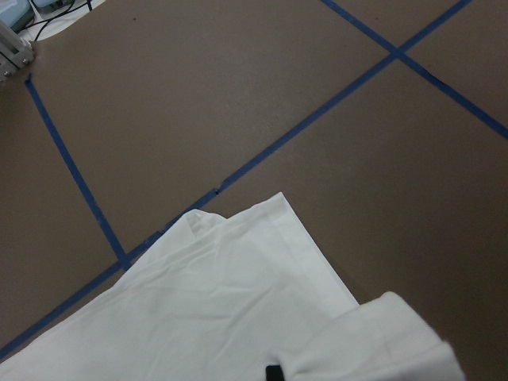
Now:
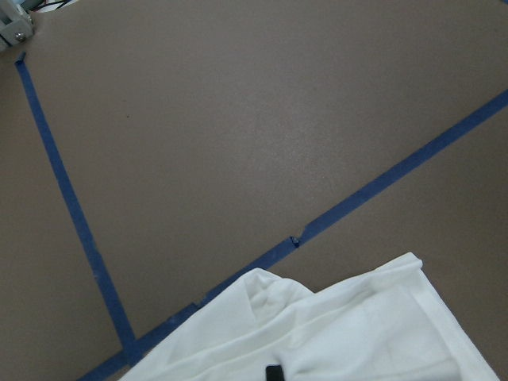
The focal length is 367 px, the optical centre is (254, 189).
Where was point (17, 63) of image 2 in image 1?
[25, 82]
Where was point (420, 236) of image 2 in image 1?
[288, 182]
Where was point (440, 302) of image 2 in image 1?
[293, 216]
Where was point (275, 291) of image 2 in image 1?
[205, 220]
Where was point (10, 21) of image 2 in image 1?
[17, 51]
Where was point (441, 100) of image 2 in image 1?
[309, 96]
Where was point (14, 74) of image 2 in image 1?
[25, 90]
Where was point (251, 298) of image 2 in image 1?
[191, 226]
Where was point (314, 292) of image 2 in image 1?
[227, 218]
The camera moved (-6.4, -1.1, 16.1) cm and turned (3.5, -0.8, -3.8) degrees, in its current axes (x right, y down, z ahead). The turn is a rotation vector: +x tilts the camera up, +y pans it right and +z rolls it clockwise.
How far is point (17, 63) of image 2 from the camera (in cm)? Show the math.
In image 1: (25, 82)
Lens distortion: small
With the camera's turn undone = (25, 82) rotated by (-3.5, 0.8, 3.8) degrees = (42, 92)
Disparity in y = 92 - 63 = 29 px
Pixels from centre = 92 - 189 = -97 px
Depth = (focal length * move down - pixels from centre * move ahead) / disparity = (367 * (-1.1) - (-97) * 16.1) / 29 = (-403.7 - (-1561.7)) / 29 = 1158 / 29 = 39.9 cm
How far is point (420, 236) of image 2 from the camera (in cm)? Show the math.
In image 1: (288, 182)
Lens distortion: small
With the camera's turn undone = (288, 182) rotated by (-3.5, 0.8, 3.8) degrees = (293, 207)
Disparity in x = 293 - 420 = -127 px
Pixels from centre = 293 - 254 = 39 px
Depth = (focal length * move right - pixels from centre * move ahead) / disparity = (367 * (-6.4) - 39 * 16.1) / (-127) = (-2348.8 - 627.9) / (-127) = -2976.7 / (-127) = 23.4 cm
